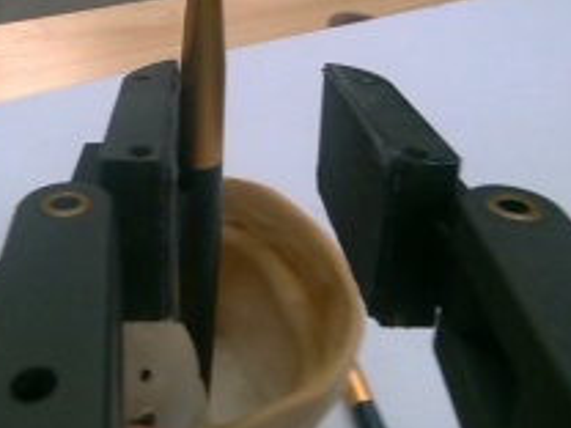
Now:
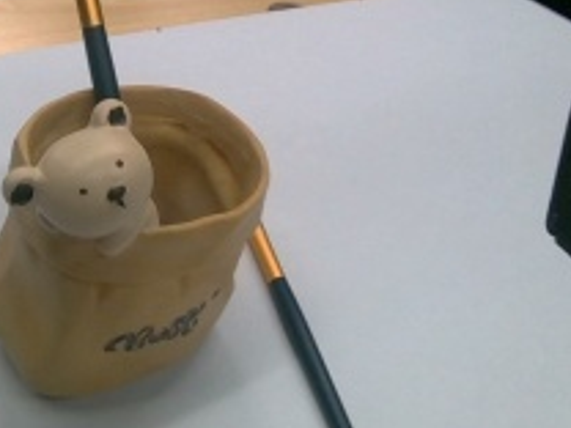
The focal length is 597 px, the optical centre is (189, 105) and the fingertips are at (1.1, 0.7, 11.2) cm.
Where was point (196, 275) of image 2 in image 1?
out of view
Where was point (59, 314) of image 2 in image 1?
out of view
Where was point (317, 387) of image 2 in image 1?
out of view
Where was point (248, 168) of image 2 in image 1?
[330, 294]
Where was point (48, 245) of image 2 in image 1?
out of view
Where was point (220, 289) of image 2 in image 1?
out of view
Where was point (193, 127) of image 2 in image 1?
[253, 227]
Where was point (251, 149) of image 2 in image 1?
[331, 268]
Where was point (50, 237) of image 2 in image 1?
out of view
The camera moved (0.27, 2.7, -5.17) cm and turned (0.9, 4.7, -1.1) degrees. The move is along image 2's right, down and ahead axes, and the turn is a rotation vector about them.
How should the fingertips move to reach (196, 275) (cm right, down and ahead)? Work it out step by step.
Same point in image 1: out of view, so can't triangulate
Depth ~ 17.0 cm
Right of the camera = (x - centre x) * depth / focal length = (196 - 189) * 17.0 / 597 = 0.2 cm
Down from the camera = (y - centre y) * depth / focal length = (275 - 105) * 17.0 / 597 = 4.8 cm
From the fingertips = (right, down, depth) - fingertips = (0.2, 4.8, 17.0) - (1.1, 0.7, 11.2) = (-0.9, 4.1, 5.8) cm
Between the fingers? no
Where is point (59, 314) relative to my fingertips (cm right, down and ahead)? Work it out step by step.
Same point in image 1: out of view, so can't triangulate
Depth ~ 16.6 cm
Right of the camera = (x - centre x) * depth / focal length = (59 - 189) * 16.6 / 597 = -3.6 cm
Down from the camera = (y - centre y) * depth / focal length = (314 - 105) * 16.6 / 597 = 5.8 cm
From the fingertips = (right, down, depth) - fingertips = (-3.6, 5.8, 16.6) - (1.1, 0.7, 11.2) = (-4.7, 5.1, 5.4) cm
Between the fingers? no
